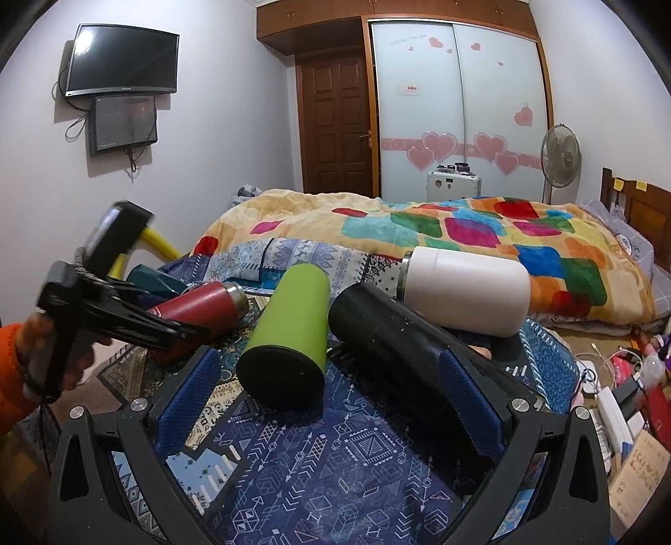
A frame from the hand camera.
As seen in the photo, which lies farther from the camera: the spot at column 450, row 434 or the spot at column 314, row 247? The spot at column 314, row 247
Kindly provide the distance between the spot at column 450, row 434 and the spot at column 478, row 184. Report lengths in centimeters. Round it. 172 centimetres
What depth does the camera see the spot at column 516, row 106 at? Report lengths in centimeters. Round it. 126 centimetres
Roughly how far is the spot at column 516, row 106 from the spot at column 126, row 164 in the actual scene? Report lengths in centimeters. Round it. 259 centimetres
